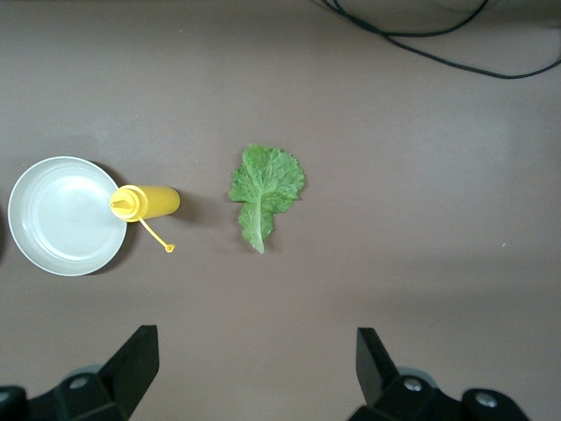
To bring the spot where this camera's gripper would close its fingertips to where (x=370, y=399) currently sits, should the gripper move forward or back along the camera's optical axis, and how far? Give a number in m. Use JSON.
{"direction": "back", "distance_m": 0.040}

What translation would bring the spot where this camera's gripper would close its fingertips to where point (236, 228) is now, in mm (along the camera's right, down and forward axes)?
(-68, -32, 413)

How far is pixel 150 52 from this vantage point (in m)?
0.554

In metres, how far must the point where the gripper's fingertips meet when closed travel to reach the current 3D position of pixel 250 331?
0.456

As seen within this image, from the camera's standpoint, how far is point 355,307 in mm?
584

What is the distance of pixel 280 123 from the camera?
56.0 centimetres

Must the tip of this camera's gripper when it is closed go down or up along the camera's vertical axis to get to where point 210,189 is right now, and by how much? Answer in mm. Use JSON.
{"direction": "up", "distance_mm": 98}

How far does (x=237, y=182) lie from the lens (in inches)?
22.18

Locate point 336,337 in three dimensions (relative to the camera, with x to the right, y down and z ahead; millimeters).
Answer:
(93, 218, 589)

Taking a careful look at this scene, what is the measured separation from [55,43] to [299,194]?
0.475 metres

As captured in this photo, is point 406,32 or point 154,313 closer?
point 406,32

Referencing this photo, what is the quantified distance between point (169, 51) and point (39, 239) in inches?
15.19

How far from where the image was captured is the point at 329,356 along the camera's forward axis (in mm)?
593

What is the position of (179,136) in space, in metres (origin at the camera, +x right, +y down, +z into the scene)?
(-0.172, -0.126, 0.564)

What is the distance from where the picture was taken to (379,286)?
1.904 feet

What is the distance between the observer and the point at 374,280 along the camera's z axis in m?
0.580

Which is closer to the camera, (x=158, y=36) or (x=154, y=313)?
(x=158, y=36)

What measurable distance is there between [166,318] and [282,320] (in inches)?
8.04

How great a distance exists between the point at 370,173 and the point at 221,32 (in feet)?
1.100

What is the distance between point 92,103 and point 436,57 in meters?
0.573

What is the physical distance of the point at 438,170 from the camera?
562 millimetres

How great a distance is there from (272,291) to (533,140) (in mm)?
503

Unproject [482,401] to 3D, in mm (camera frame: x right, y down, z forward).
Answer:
(56, 53, 94)

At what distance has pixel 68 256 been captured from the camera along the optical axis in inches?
22.67
